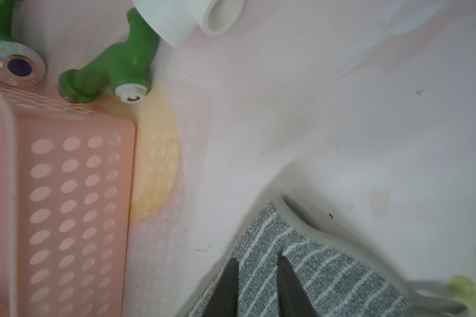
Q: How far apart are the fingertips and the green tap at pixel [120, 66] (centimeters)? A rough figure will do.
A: 17 cm.
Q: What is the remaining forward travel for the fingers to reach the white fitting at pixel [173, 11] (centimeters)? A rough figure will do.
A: 9 cm.
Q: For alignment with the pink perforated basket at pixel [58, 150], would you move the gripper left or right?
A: Left.
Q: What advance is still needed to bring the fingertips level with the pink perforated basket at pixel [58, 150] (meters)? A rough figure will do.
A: 0.05 m.
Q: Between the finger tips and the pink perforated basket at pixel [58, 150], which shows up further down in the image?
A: The finger tips.
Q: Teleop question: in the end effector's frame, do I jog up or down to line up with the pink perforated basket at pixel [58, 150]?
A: Up.
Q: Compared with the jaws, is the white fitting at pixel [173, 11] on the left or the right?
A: Left.
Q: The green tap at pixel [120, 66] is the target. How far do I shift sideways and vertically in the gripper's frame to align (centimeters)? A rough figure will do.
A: Left: 11 cm, up: 8 cm.
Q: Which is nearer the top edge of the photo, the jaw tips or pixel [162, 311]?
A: The jaw tips.
